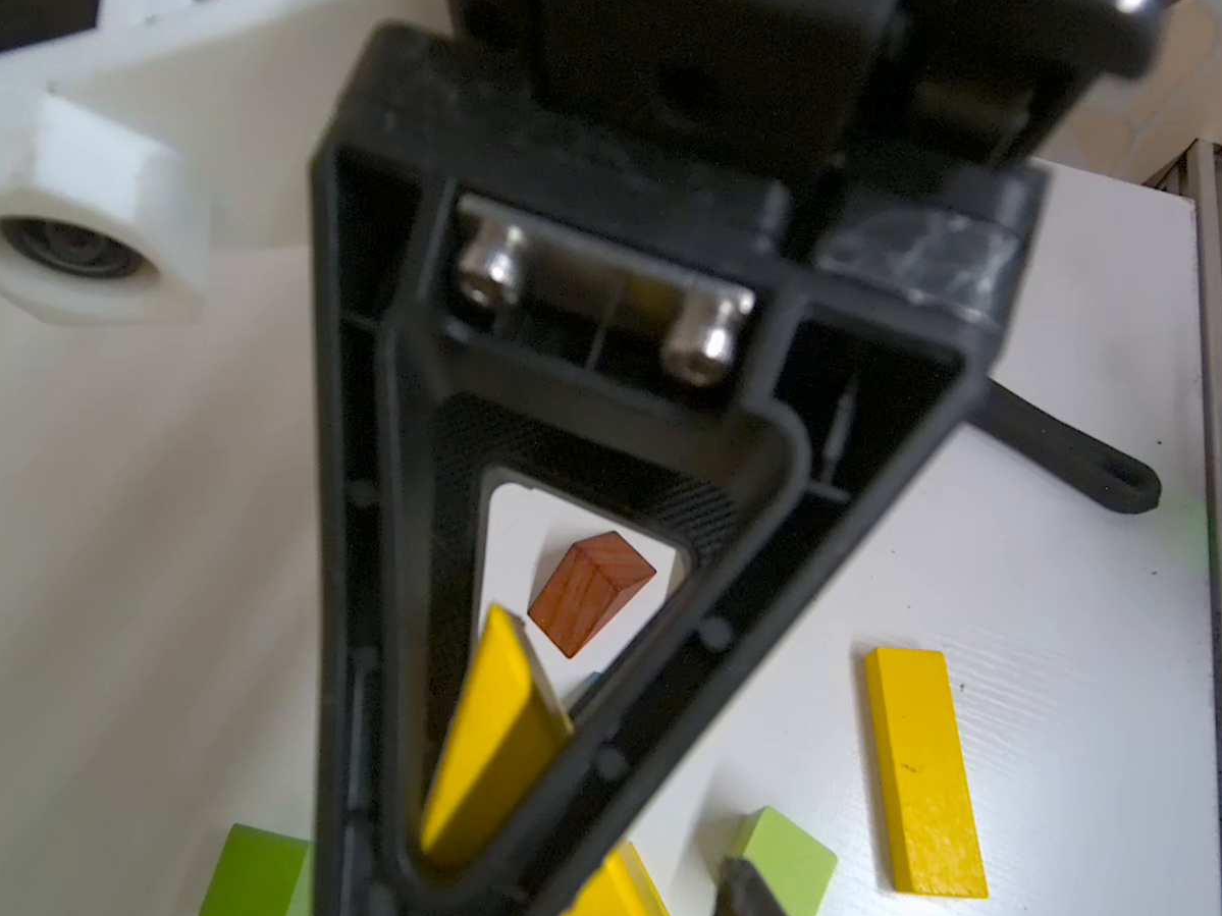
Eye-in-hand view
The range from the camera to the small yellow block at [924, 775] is 10.8 in.
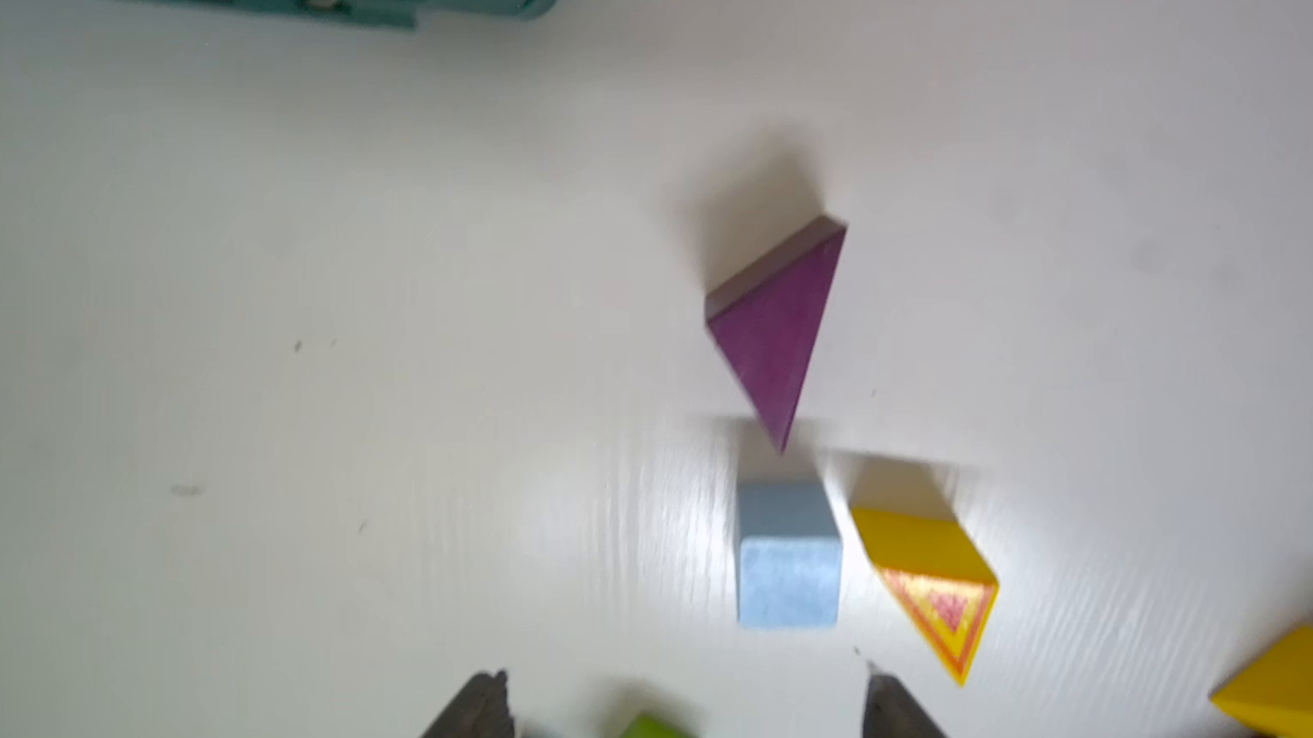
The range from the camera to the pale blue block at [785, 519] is 6.7 in.
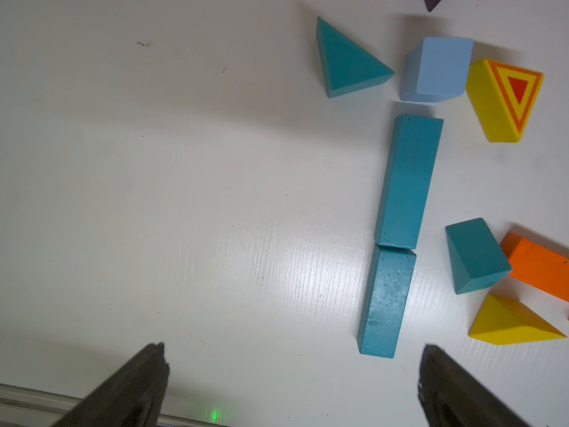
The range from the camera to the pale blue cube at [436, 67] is 6.2 in.
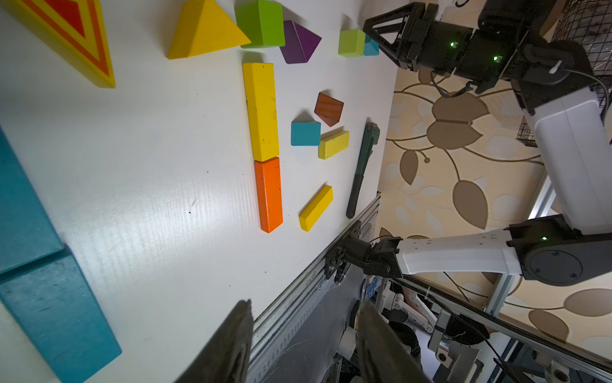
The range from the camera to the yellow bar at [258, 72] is 8.1 in.
